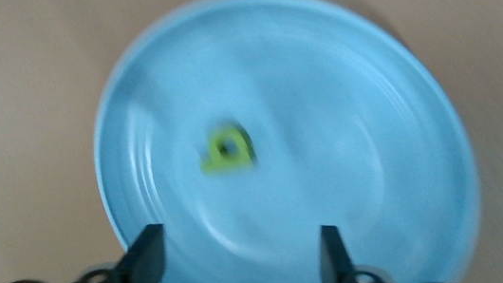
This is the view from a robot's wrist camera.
Does the hand's line of travel pass the small green letter seen at column 228, row 150 at a distance of 20 mm or less? Answer yes or no.
No
What forward advance puts the fingertips level with the small green letter seen at column 228, row 150?
Approx. 46 mm
